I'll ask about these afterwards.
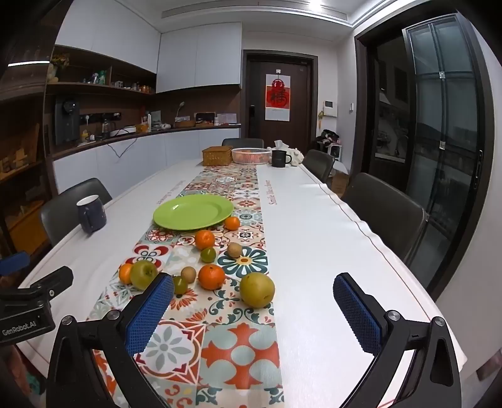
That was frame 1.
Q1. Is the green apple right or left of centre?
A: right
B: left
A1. B

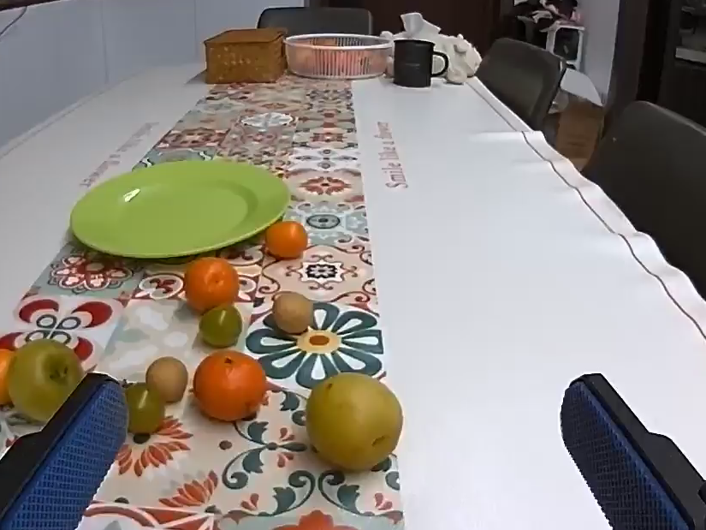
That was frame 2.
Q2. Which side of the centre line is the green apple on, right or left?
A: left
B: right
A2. A

